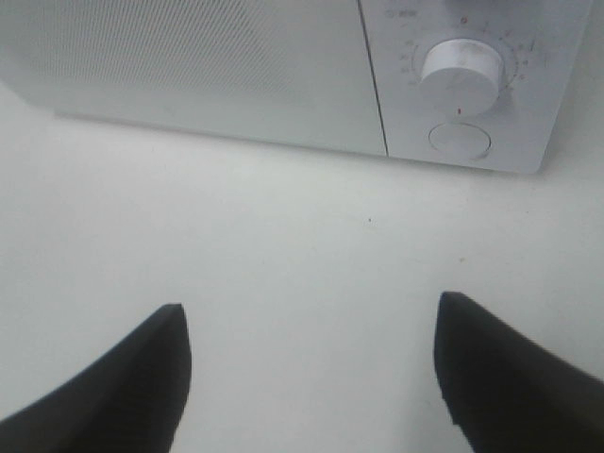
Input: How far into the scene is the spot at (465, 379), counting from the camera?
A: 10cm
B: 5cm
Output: A
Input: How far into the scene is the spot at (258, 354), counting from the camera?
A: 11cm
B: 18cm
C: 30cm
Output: C
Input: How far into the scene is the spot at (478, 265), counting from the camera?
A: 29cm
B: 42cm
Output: A
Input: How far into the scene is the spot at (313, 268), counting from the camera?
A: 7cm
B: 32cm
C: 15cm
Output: B
